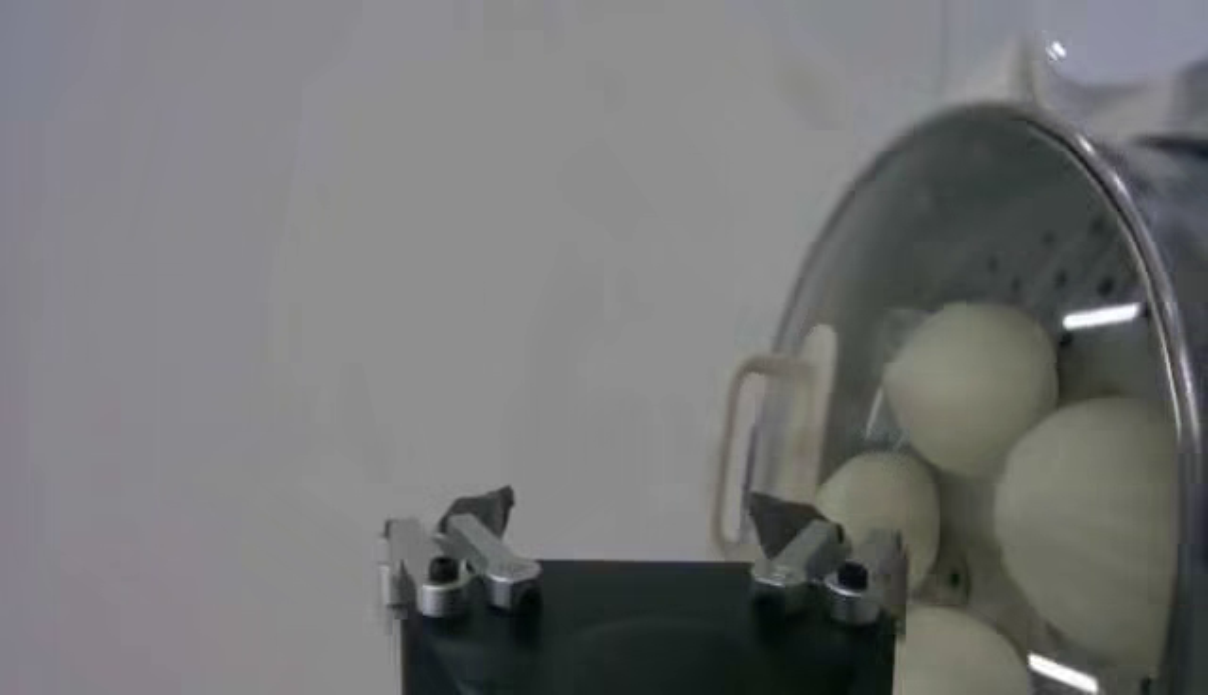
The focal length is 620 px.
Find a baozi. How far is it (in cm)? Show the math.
Pixel: (974, 382)
Endpoints: (911, 445), (1030, 318)
Span in pixels = sqrt((1030 - 911)^2 + (445 - 318)^2) = 174 px
Real span ≈ 7.2 cm
Depth = focal length * real span / span in pixels = 620 * 7.2 / 174 = 25.7 cm
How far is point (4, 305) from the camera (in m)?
0.58
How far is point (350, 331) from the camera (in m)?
0.60
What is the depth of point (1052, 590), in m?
0.19
